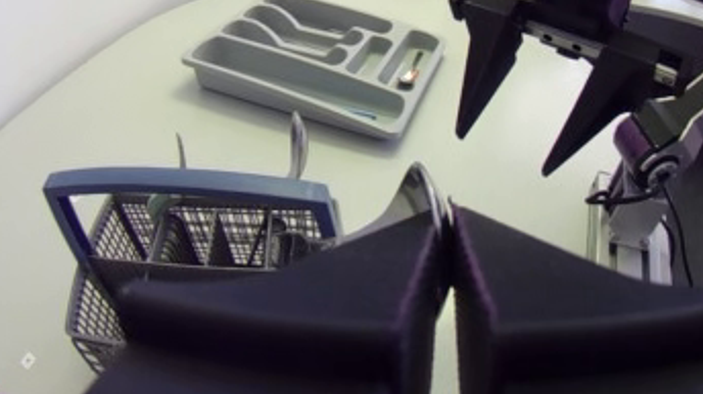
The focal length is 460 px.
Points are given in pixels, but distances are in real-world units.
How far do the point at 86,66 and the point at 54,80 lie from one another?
73mm

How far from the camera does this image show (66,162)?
584mm

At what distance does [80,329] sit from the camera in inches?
12.69

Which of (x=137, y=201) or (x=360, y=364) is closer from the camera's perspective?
(x=360, y=364)

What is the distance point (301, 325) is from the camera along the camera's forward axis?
4.6 centimetres

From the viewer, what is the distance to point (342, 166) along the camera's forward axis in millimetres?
595

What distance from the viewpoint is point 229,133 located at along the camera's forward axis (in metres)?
0.635

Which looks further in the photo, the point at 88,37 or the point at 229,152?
the point at 88,37

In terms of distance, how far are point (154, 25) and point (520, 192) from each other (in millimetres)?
764

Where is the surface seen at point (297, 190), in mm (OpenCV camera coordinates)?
(-33, -3, 282)

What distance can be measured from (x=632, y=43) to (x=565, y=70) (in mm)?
615

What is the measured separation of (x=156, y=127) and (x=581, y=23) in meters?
0.589

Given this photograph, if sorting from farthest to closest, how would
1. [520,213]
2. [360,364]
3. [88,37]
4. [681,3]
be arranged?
[681,3], [88,37], [520,213], [360,364]

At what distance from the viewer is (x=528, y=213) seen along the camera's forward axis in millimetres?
539

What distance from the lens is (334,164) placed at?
598 mm

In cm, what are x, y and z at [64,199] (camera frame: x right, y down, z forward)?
(-21.4, 1.4, 29.7)

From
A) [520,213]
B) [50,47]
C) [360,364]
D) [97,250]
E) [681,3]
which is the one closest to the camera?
[360,364]

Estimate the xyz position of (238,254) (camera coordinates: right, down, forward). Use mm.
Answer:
(-112, 59, 448)

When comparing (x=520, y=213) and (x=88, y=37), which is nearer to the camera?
(x=520, y=213)

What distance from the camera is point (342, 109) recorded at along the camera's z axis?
0.671 metres

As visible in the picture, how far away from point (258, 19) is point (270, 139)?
30.4cm

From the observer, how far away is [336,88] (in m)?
0.679

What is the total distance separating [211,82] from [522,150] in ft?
1.557
